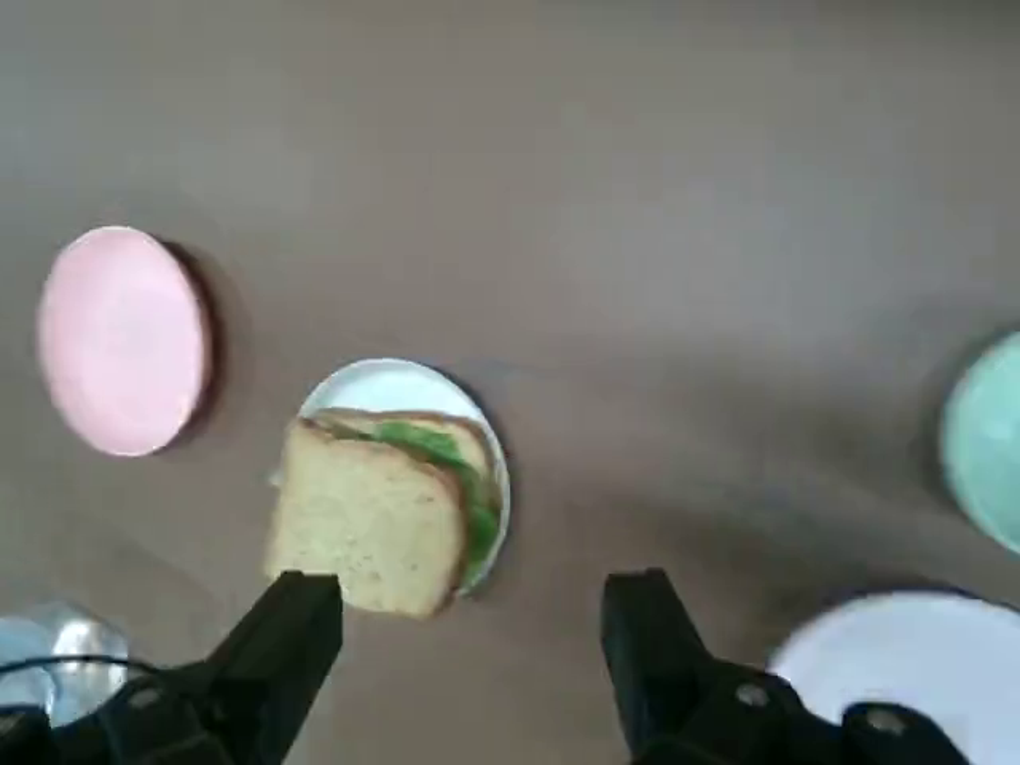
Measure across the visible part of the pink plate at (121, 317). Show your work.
Actual span ≈ 19.7 cm
Edges: (123, 228), (123, 455)
Span in pixels = 455 - 228 = 227 px
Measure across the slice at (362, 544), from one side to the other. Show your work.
Actual span ≈ 10.5 cm
Edges: (347, 600), (390, 447)
Span in pixels = sqrt((390 - 347)^2 + (600 - 447)^2) = 159 px
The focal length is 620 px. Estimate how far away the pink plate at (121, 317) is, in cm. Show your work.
Distance from the camera = focal length * actual span / span in pixels = 620 * 19.7 / 227 = 53.8 cm
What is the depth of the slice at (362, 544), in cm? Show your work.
Distance from the camera = focal length * actual span / span in pixels = 620 * 10.5 / 159 = 40.9 cm
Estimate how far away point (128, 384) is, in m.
0.559
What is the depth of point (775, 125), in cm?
35.1
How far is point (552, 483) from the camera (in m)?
0.422
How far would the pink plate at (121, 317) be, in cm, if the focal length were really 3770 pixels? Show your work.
Distance from the camera = focal length * actual span / span in pixels = 3770 * 19.7 / 227 = 327.2 cm
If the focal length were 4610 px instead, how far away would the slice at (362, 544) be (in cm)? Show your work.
Distance from the camera = focal length * actual span / span in pixels = 4610 * 10.5 / 159 = 304.4 cm
